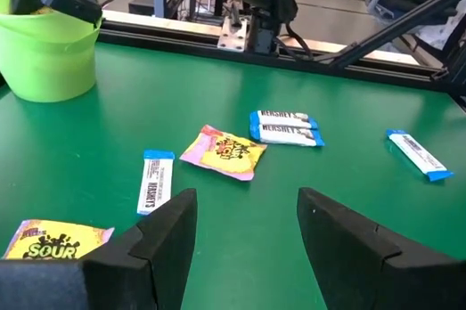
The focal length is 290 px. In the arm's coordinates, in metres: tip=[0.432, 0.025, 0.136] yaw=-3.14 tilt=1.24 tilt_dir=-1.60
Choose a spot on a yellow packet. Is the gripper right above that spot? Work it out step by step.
Yellow packet: pixel (59, 241)
Going straight down, the gripper lands: below the picture
Error right in the picture ~ -0.132 m
Error up in the picture ~ 0.058 m
Picture right, in the arm's axes = (cos(yaw), sin(yaw)) = (cos(-3.14), sin(-3.14)) = (-1.000, -0.002)
Picture up, in the arm's axes = (-sin(yaw), cos(yaw)) = (0.002, -1.000)
Move = error right * picture right + error up * picture up = -0.132 * (-1.000, -0.002) + 0.058 * (0.002, -1.000) = (0.132, -0.058) m
New position = tip + move = (0.432, 0.025) + (0.132, -0.058) = (0.564, -0.033) m
Length of the move = sqrt(0.132**2 + (-0.058)**2) = 0.144 m
Lined up (within 0.02 m)? 0.144 >= 0.02, so no
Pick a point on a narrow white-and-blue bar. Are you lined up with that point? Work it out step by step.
Narrow white-and-blue bar: pixel (152, 183)
Going straight down, the gripper lands: below the picture
Error right in the picture ~ -0.072 m
Error up in the picture ~ 0.130 m
Picture right, in the arm's axes = (cos(yaw), sin(yaw)) = (cos(-3.14), sin(-3.14)) = (-1.000, -0.002)
Picture up, in the arm's axes = (-sin(yaw), cos(yaw)) = (0.002, -1.000)
Move = error right * picture right + error up * picture up = -0.072 * (-1.000, -0.002) + 0.130 * (0.002, -1.000) = (0.072, -0.130) m
New position = tip + move = (0.432, 0.025) + (0.072, -0.130) = (0.504, -0.105) m
Length of the move = sqrt(0.072**2 + (-0.130)**2) = 0.149 m
Lined up (within 0.02 m)? 0.149 >= 0.02, so no
